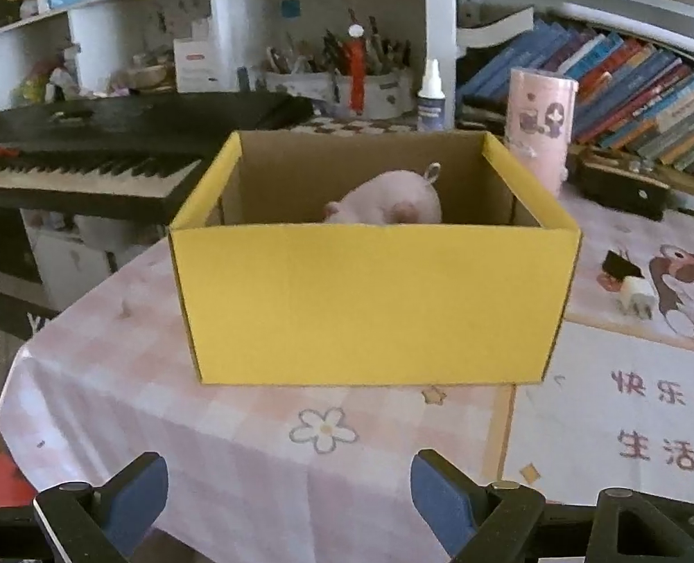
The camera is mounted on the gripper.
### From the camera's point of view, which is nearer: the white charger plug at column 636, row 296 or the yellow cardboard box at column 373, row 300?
the yellow cardboard box

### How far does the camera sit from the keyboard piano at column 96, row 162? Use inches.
29.0 in

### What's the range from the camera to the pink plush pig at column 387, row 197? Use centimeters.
42.5 cm

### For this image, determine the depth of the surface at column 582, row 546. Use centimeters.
8.5 cm

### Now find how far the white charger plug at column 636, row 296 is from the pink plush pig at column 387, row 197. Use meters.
0.235 m

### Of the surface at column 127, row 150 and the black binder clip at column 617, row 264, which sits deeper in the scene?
the surface at column 127, row 150

